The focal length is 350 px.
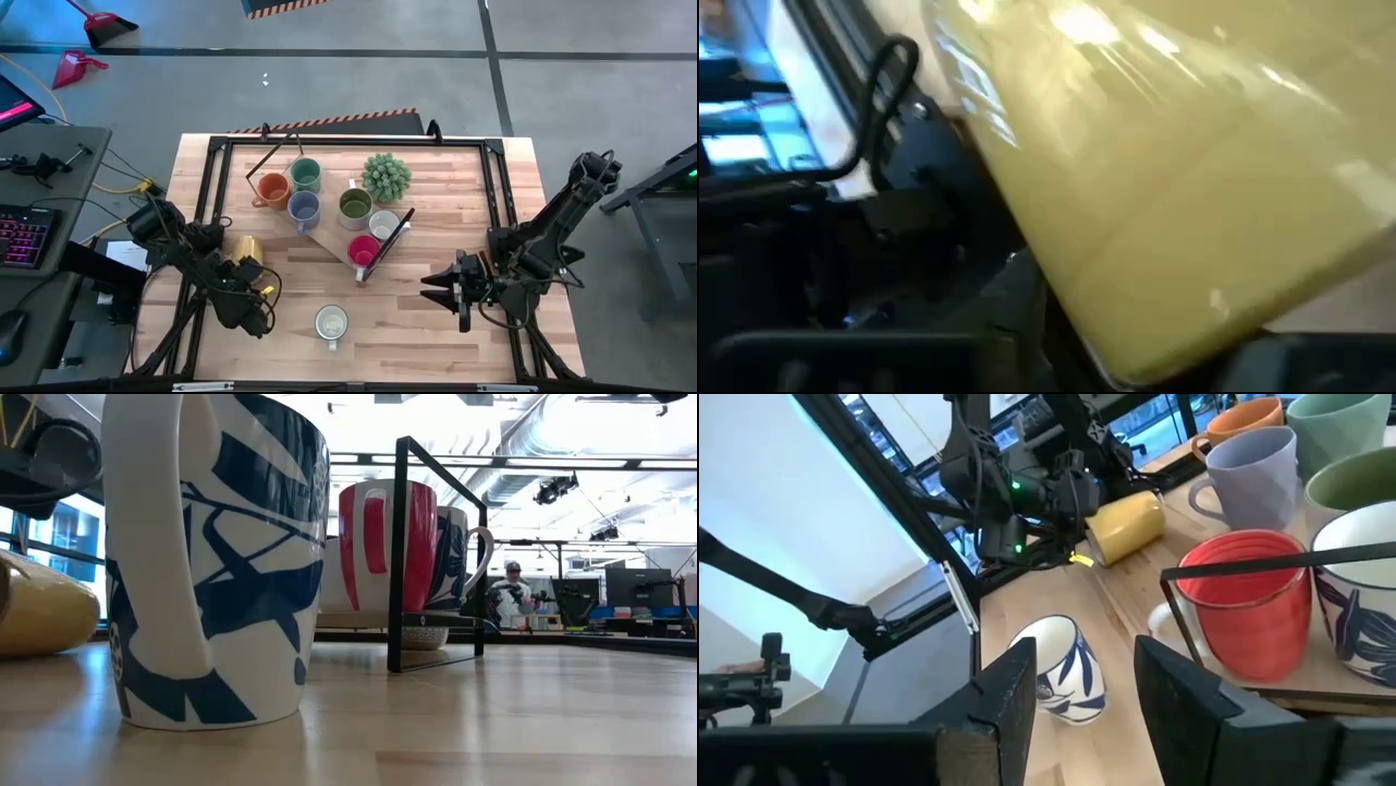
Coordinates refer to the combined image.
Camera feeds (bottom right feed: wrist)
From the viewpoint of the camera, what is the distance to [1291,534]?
39.3 cm

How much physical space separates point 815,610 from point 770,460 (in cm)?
296.3

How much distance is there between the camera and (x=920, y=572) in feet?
11.461

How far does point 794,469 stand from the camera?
112.43 inches

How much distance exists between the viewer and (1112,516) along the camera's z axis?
581mm

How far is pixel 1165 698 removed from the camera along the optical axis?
0.081 metres

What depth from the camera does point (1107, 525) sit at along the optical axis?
57.8 centimetres

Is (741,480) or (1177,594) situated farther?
(741,480)

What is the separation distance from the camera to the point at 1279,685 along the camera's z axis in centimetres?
28.1

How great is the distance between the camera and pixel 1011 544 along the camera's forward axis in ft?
1.540

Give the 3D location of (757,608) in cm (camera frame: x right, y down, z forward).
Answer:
(-227.6, 13.9, 267.3)

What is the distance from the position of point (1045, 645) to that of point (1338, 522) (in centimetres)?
27.4

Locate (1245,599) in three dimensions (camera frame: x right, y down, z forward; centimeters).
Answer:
(13.1, 0.7, 24.1)

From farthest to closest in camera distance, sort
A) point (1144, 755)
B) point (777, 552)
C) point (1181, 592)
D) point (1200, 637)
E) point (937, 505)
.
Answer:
point (777, 552), point (937, 505), point (1144, 755), point (1200, 637), point (1181, 592)

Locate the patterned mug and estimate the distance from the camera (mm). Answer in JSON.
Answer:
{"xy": [1059, 671], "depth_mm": 329}

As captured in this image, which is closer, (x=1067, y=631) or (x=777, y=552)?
(x=1067, y=631)

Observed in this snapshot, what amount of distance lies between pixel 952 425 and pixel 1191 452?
0.521 m

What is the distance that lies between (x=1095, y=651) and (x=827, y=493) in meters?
3.370
